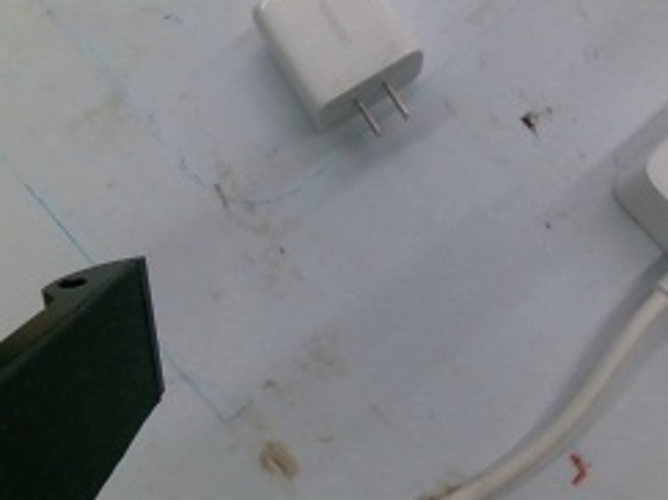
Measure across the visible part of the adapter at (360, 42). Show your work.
Real size ≈ 4.5 cm
Endpoints: (293, 83), (399, 19)
Apparent size = √((399 - 293)² + (83 - 19)²) = 124 px
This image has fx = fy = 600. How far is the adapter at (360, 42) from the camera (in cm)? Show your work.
Depth = focal length · real size / apparent size = 600 · 4.5 / 124 = 21.8 cm
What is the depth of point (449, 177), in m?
0.237
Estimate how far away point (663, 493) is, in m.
0.223
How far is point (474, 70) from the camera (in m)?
0.242
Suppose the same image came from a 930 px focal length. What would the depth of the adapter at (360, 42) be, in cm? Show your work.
Depth = focal length · real size / apparent size = 930 · 4.5 / 124 = 33.8 cm
